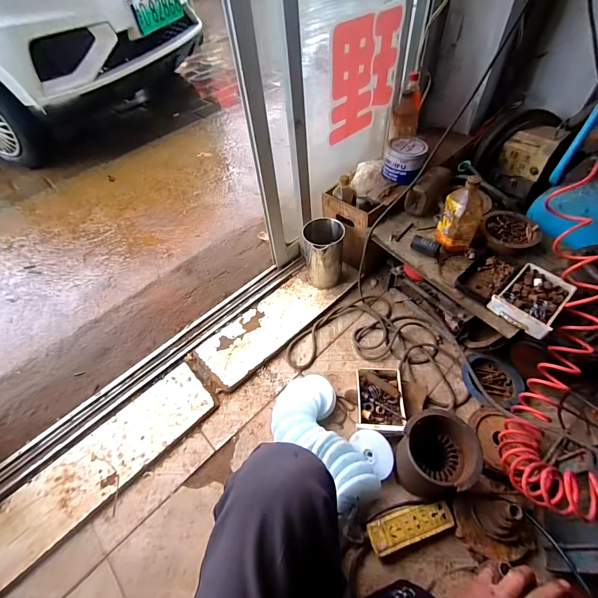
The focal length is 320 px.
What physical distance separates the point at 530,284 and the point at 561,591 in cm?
62.6

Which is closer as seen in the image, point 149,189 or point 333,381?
point 333,381

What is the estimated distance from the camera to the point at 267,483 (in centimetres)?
32.6

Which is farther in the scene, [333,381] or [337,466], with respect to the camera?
[333,381]

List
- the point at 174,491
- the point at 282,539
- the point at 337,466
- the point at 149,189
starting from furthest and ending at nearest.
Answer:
the point at 149,189, the point at 174,491, the point at 337,466, the point at 282,539

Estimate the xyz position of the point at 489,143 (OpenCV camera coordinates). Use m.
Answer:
(0.735, -0.601, 1.248)

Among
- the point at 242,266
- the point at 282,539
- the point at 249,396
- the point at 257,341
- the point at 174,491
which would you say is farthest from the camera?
the point at 242,266

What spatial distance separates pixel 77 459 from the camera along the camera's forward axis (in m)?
0.882

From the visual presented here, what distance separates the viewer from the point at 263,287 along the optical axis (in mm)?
1193

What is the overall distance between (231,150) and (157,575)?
1742 mm

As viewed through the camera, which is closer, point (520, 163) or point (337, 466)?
point (337, 466)

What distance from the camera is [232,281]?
4.049ft

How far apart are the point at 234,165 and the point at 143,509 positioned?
4.778 feet

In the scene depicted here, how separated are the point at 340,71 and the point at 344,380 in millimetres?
880

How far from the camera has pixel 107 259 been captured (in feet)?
4.219

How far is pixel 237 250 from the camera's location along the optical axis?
126.7cm

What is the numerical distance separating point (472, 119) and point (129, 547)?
1.761 m

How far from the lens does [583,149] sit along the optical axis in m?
1.067

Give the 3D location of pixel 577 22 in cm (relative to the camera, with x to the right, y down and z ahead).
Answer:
(92.9, -92.1, 107.7)

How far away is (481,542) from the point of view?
677 mm

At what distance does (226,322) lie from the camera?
111.7 cm

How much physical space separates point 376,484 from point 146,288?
3.126 feet

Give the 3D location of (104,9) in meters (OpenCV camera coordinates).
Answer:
(-0.903, -1.344, 1.498)
